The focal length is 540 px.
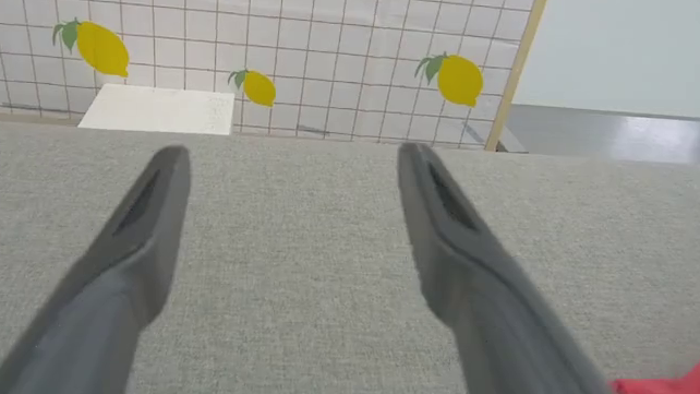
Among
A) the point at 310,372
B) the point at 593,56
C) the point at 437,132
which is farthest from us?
the point at 593,56

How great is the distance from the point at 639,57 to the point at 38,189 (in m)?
1.175

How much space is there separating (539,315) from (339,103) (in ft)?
2.784

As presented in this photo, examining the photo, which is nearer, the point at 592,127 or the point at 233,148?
the point at 233,148

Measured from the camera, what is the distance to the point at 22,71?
31.15 inches

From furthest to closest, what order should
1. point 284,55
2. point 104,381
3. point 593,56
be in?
point 593,56
point 284,55
point 104,381

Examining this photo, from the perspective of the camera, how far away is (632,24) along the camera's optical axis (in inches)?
42.60

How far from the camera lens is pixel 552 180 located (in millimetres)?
397

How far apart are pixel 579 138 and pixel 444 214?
4.001 ft

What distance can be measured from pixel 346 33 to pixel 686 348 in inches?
26.12

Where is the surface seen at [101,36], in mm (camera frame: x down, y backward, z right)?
(-254, -775, -394)

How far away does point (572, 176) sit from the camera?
411 mm

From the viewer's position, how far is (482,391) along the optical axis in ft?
0.256

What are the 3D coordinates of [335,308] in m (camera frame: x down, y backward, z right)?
(0.051, -0.257, -0.008)

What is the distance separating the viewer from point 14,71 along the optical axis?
0.789 m

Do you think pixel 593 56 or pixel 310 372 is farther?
pixel 593 56

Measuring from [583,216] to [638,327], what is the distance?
0.303 ft

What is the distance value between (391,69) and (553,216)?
574 mm

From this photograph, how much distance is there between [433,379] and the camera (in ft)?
0.775

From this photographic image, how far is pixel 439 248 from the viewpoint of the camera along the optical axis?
0.301 ft

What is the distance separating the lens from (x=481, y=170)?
39.5 centimetres

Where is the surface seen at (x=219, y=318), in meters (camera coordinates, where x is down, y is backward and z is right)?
(0.053, -0.239, -0.058)

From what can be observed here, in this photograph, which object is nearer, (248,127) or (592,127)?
(248,127)
